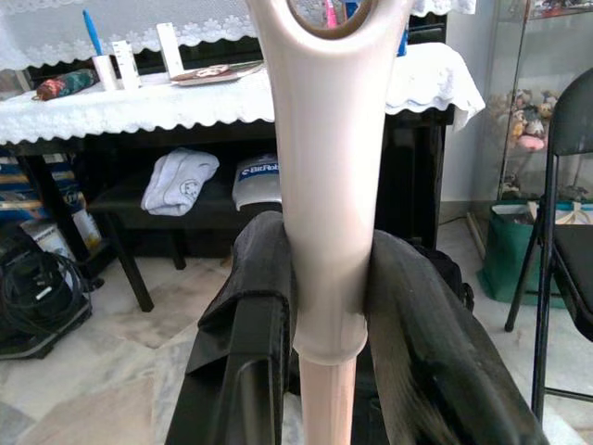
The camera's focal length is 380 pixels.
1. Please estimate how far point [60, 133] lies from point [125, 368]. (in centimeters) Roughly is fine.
approx 72cm
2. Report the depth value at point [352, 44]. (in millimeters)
61mm or so.
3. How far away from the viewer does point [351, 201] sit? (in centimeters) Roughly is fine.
The depth is 8cm.
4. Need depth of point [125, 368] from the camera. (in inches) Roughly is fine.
About 45in.
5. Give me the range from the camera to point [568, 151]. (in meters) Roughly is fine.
Estimated at 0.75m.
